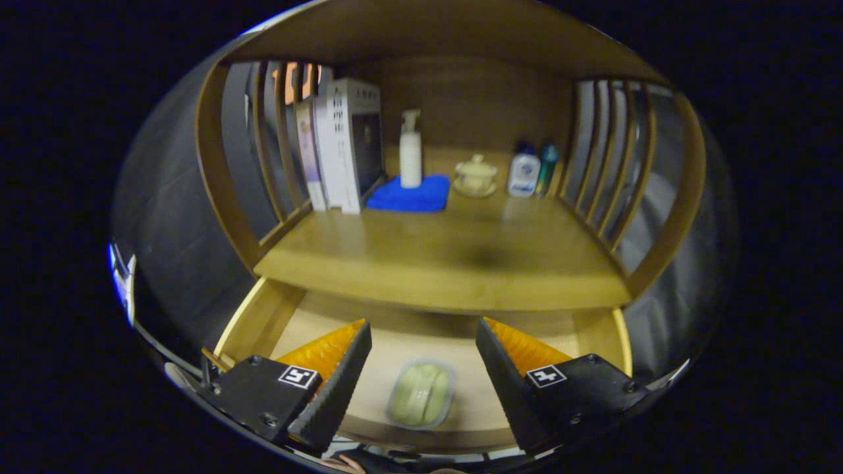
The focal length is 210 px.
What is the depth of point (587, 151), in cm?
29.6
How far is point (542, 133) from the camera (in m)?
0.359
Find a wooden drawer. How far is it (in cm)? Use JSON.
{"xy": [260, 322], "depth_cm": 20.7}
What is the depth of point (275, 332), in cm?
23.8
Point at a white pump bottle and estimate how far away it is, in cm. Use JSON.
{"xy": [410, 151], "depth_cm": 39.0}
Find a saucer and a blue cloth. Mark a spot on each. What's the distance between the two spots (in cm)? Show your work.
Saucer: pixel (475, 193), depth ≈ 38.6 cm
Blue cloth: pixel (408, 195), depth ≈ 34.9 cm
Offset across the image ≈ 12.4 cm
Depth offset = 38.6 - 34.9 = 3.7 cm
Total distance = sqrt(offset across the image^2 + depth offset^2) = sqrt(12.4^2 + 3.7^2) = 12.9 cm
